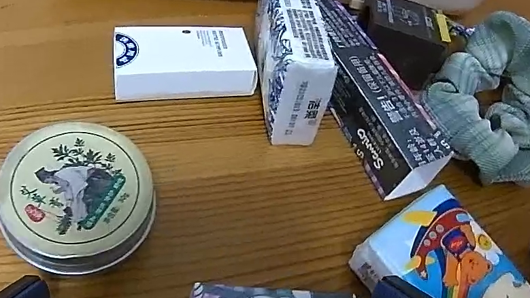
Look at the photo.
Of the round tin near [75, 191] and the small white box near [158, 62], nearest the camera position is the round tin.
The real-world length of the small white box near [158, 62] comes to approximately 5.9 centimeters.
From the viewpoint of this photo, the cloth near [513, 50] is 21.3 centimeters away.
